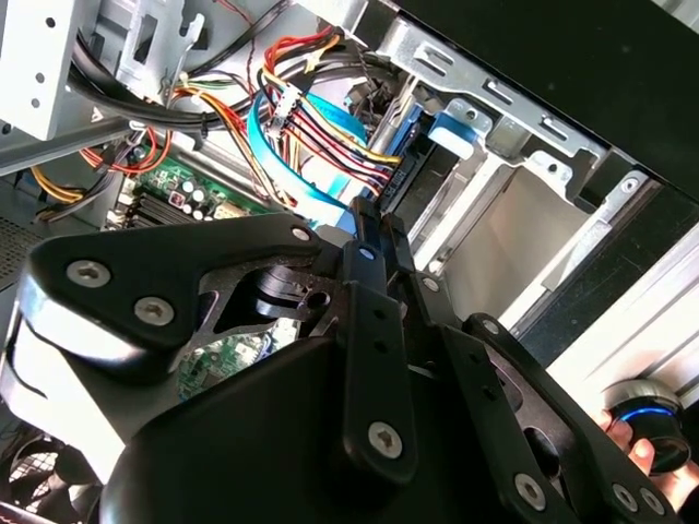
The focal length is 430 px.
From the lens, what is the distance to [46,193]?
352mm

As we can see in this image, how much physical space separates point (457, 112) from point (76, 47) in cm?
16.4

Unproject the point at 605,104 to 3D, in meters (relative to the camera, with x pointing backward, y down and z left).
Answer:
(-0.131, -0.048, -0.079)

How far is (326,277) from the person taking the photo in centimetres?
11.2

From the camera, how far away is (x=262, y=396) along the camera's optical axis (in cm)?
7.1

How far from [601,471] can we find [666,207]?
0.333ft

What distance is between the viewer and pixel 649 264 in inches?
5.98

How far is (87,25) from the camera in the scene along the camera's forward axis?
0.929ft

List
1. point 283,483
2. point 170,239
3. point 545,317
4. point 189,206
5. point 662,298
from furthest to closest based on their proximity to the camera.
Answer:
point 662,298 > point 189,206 > point 545,317 > point 170,239 > point 283,483

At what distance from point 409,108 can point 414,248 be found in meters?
0.056

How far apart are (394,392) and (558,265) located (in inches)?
4.59

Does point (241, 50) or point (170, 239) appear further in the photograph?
point (241, 50)

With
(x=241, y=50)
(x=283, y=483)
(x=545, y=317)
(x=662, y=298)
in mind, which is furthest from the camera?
(x=662, y=298)

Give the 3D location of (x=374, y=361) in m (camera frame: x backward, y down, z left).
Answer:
(-0.079, 0.019, -0.005)

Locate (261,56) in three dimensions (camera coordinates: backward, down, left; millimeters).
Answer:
(-294, -139, 59)

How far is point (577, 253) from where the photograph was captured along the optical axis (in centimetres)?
15.9

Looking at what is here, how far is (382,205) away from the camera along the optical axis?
17.7 centimetres

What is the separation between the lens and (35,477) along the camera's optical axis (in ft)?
1.068

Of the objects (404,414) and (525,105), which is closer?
(404,414)

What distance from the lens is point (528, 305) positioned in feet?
0.563

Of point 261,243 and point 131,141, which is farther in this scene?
point 131,141

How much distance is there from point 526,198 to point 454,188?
0.115 m

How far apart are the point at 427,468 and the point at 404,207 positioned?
11.9 centimetres
